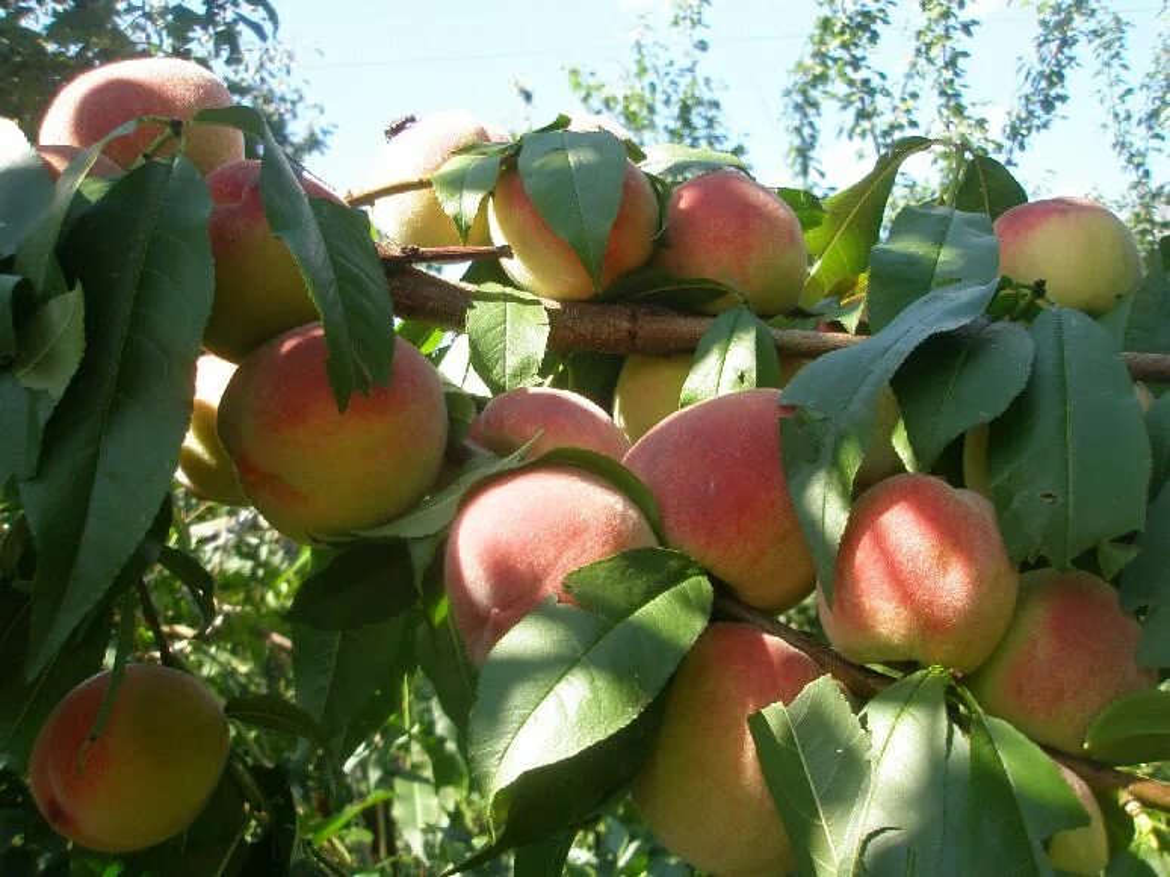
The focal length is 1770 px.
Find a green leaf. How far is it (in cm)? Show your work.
Position in the image: (121, 389)
Opposite edges: (44, 666), (176, 158)
Size in the image = sqrt((176 - 44)**2 + (666 - 158)**2) = 525 px
Actual size ~ 13.6 cm
Depth = focal length * actual size / size in the image = 1770 * 13.6 / 525 = 45.9 cm
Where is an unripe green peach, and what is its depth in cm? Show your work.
Position in the image: (330, 442)
Opposite edges: (218, 421), (442, 454)
Size in the image = sqrt((442 - 218)**2 + (454 - 421)**2) = 226 px
Actual size ~ 6.7 cm
Depth = focal length * actual size / size in the image = 1770 * 6.7 / 226 = 52.5 cm
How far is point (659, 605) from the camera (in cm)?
45.9
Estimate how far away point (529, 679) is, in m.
0.44
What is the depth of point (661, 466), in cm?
49.4
